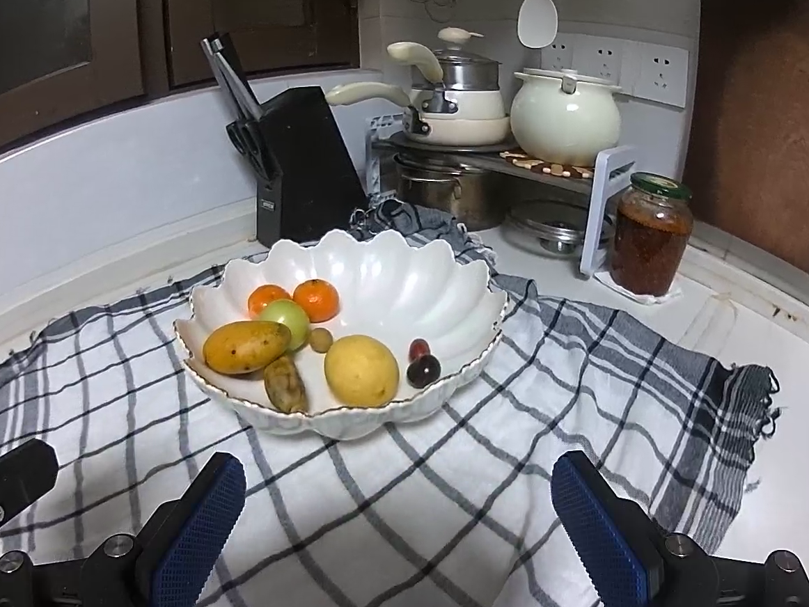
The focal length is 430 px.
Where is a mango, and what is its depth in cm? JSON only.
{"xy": [247, 347], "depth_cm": 32.3}
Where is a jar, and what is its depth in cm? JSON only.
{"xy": [649, 237], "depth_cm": 44.2}
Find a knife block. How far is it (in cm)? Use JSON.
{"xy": [308, 171], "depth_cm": 55.9}
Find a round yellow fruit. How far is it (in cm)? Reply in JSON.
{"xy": [360, 369], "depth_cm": 30.6}
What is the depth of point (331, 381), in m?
0.318
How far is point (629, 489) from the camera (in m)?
0.260
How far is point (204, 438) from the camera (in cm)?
31.8
